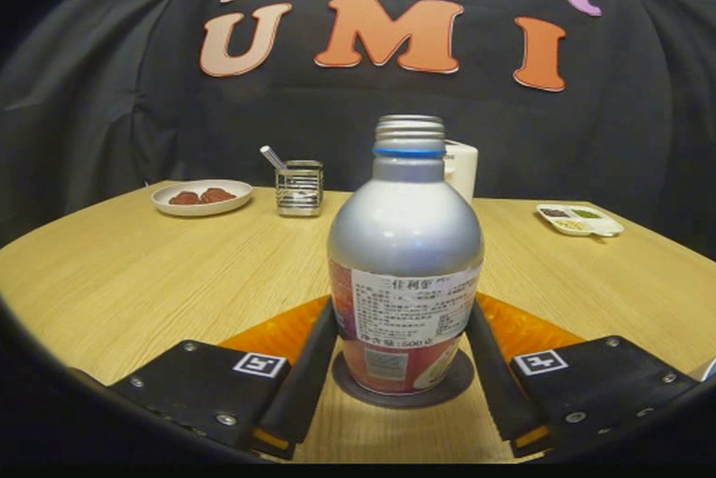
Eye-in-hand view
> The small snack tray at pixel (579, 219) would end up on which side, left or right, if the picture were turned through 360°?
Right
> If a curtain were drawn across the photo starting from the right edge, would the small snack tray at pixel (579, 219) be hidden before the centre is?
Yes
